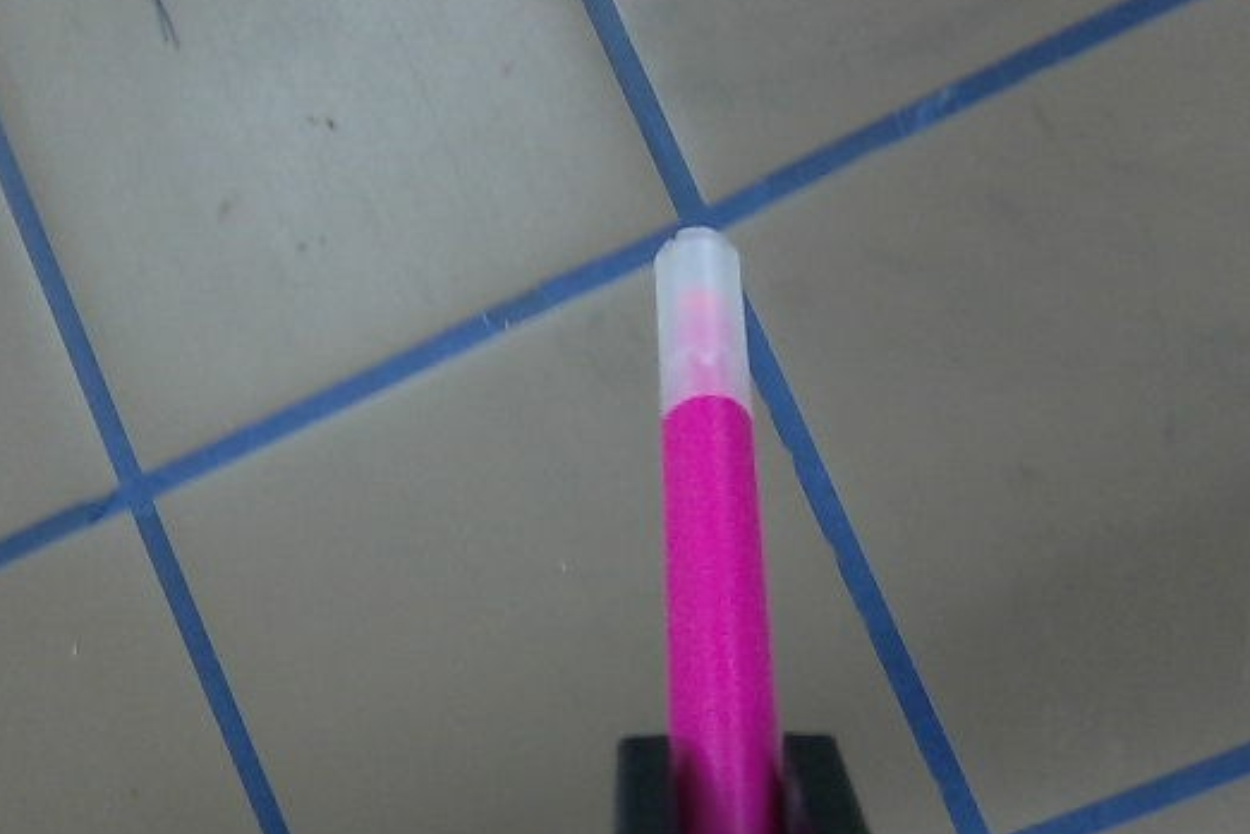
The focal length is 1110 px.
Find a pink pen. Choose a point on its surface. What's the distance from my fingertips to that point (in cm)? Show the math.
Where the fingertips would meet: pixel (726, 806), depth ≈ 16.0 cm
Pink pen: pixel (717, 585), depth ≈ 16.0 cm
Forward = object depth - fingertip depth = 16.0 - 16.0 = 0.0 cm
Right of the fingertips ≈ -0.1 cm
Down from the fingertips ≈ -3.2 cm
Straight-line distance = √(forward² + right² + down²) = √(0.0² + (-0.1)² + (-3.2)²) = 3.2 cm
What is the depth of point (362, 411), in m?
0.416
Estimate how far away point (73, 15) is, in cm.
43.5
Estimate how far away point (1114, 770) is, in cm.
37.3
